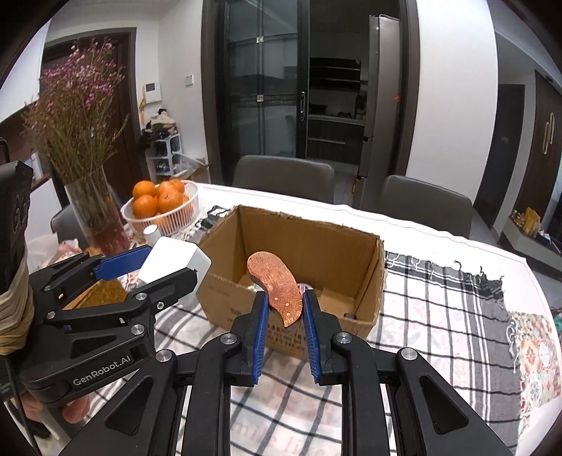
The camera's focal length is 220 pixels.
- 3D dist the white box @ (172,260) to the curved reddish-brown wooden handle @ (276,284): 8 cm
- depth to the curved reddish-brown wooden handle @ (276,284): 12 cm
- depth gap the checked cloth @ (439,316) vs the surface at (370,352): 26 cm
- closer: the surface at (144,96) or the white box @ (172,260): the white box @ (172,260)
- the surface at (324,157) range from camera: 324 cm
- farther target (the surface at (223,250), the surface at (249,80)): the surface at (249,80)
- farther from viewpoint the surface at (185,173) vs the surface at (266,390): the surface at (185,173)
- distance between the checked cloth @ (439,316) and the surface at (324,157): 328 cm
